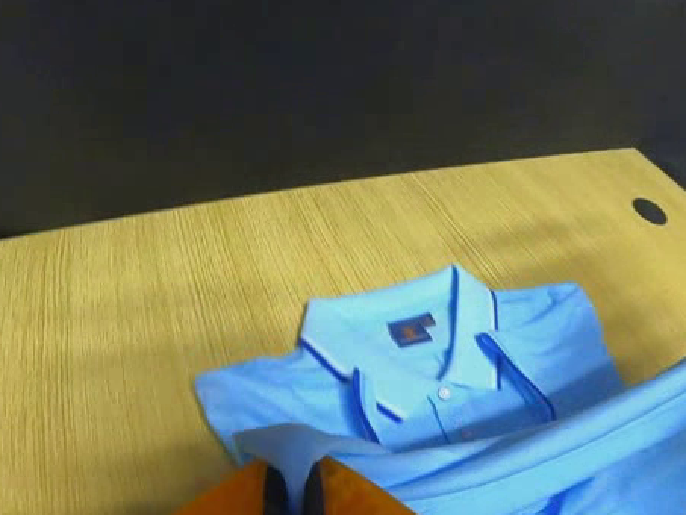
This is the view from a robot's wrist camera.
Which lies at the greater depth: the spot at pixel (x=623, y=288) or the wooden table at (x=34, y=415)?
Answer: spot at pixel (x=623, y=288)
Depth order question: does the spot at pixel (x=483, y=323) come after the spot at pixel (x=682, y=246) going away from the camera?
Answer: No
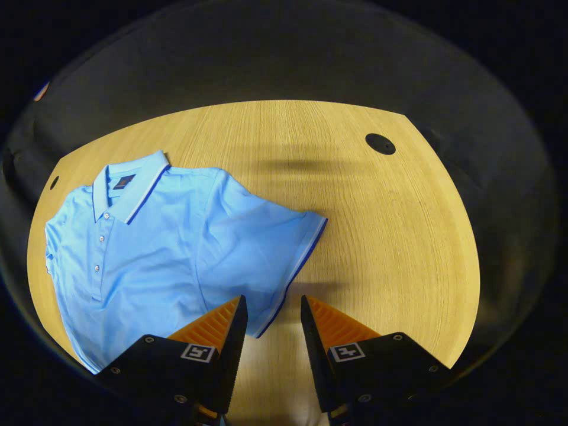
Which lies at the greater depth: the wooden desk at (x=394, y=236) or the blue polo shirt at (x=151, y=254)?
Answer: wooden desk
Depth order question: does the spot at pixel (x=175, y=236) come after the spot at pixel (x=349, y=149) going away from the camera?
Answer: No
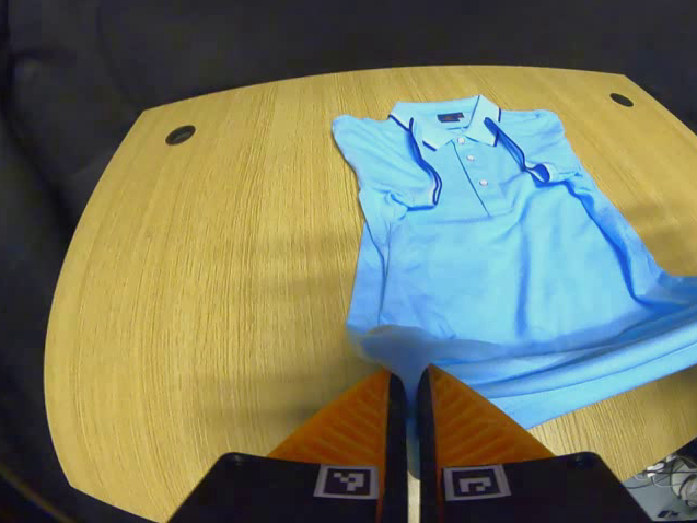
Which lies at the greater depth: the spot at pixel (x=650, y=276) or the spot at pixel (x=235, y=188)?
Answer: spot at pixel (x=235, y=188)
